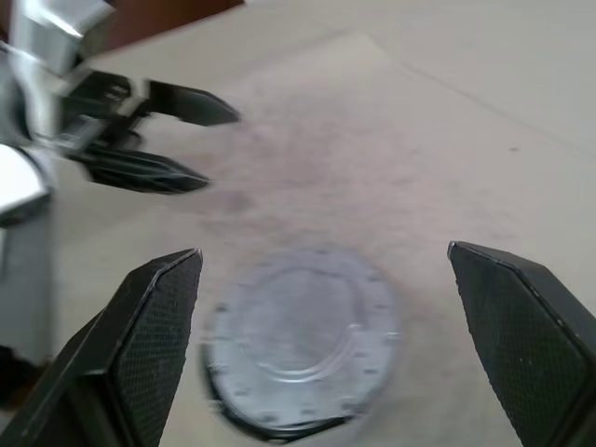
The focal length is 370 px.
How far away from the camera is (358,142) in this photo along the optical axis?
319 mm

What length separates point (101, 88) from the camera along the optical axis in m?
0.242

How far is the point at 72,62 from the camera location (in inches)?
8.65

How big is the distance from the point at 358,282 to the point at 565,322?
0.527 ft

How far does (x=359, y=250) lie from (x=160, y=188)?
13.0 centimetres

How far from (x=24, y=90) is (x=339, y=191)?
219mm

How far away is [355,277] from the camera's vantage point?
224 mm

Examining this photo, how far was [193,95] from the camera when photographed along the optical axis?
0.264 m

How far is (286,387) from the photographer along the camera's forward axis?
0.618 feet

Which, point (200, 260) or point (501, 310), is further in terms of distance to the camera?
point (200, 260)

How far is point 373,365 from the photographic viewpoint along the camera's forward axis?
0.185 metres

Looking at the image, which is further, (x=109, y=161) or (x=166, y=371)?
(x=109, y=161)

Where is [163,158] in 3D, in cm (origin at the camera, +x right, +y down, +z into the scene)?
(-7.8, -3.8, 21.8)

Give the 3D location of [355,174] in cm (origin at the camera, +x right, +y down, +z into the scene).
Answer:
(4.8, -3.8, 29.3)

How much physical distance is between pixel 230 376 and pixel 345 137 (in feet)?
0.722

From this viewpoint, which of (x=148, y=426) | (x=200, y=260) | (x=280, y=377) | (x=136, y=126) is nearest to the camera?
(x=148, y=426)

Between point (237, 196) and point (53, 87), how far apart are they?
0.142 metres

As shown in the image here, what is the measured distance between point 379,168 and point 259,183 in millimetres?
98

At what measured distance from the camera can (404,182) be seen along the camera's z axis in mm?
276

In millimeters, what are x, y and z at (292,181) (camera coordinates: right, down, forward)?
(-2, -34, 301)

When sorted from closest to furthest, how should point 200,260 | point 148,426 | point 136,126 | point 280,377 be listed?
point 148,426
point 200,260
point 280,377
point 136,126

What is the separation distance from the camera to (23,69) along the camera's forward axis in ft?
0.721
